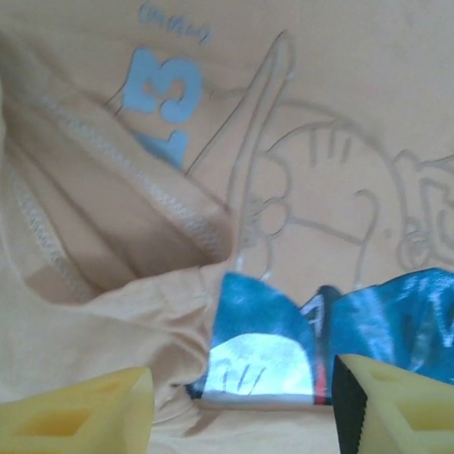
**You're trying to reach the t-shirt at (403,108). Move left or right?**
Hmm, right.

**Tell me whether the hand should shift up or down, as the wrist camera sees it, to point at the t-shirt at (403,108).**
Direction: up.

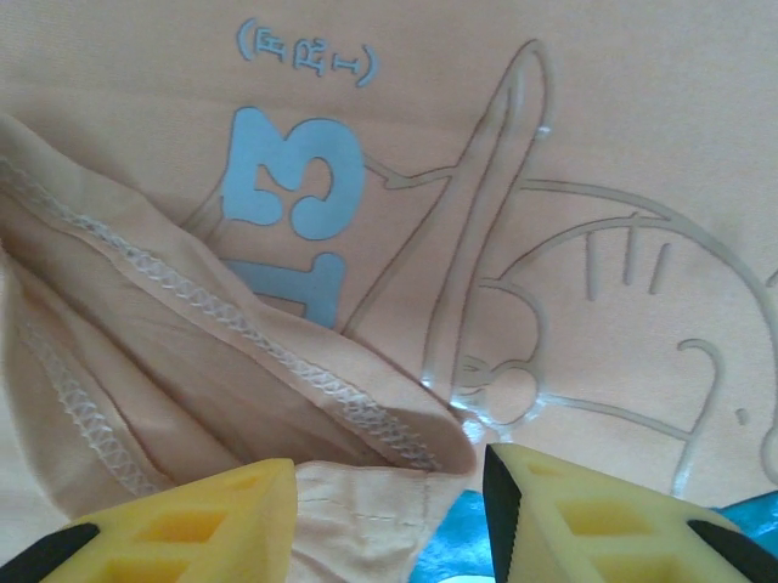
**You're trying to reach the stitched hem at (243,328). Move left or right?**
Hmm, left.

**Tell me whether the hand should shift up or down, as the wrist camera sees it, to point at the stitched hem at (243,328).**
Direction: up.

